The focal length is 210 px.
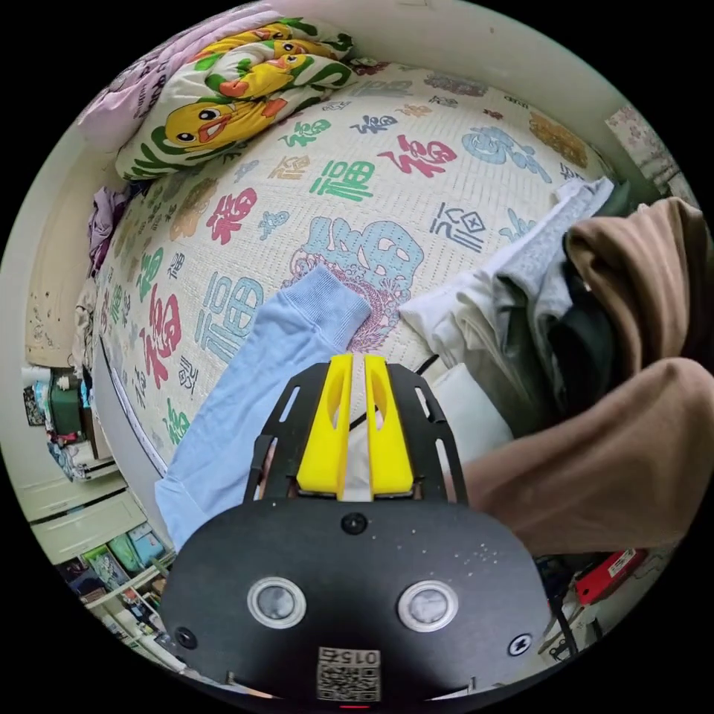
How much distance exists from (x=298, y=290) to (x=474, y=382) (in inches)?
10.95

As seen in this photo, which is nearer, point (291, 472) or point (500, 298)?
point (291, 472)

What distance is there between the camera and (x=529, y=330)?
15.7 centimetres

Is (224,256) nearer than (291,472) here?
No

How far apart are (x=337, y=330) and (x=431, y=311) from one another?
134 millimetres

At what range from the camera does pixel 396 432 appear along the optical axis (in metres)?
0.075

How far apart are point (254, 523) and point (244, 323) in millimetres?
363

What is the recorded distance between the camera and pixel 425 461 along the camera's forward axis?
0.214ft

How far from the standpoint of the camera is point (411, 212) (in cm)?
27.3

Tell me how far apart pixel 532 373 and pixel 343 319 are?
9.90 inches

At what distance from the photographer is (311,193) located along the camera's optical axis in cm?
30.8

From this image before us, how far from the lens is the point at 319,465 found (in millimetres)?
65

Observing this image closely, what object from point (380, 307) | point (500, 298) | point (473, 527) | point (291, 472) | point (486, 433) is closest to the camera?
point (473, 527)

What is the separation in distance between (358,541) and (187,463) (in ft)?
1.903

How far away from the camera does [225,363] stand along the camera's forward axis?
35.0cm

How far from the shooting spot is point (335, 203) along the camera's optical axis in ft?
0.981

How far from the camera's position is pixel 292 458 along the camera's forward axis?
0.066m

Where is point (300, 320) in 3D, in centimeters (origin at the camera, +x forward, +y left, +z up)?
(30.7, 8.9, 6.6)

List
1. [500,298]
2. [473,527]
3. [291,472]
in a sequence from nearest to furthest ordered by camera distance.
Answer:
[473,527] → [291,472] → [500,298]

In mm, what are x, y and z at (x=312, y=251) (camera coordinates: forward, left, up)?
(307, 75, 183)

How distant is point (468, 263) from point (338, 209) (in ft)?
0.753

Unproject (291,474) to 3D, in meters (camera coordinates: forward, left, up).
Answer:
(0.061, 0.022, -0.036)

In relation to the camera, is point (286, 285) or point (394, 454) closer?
point (394, 454)
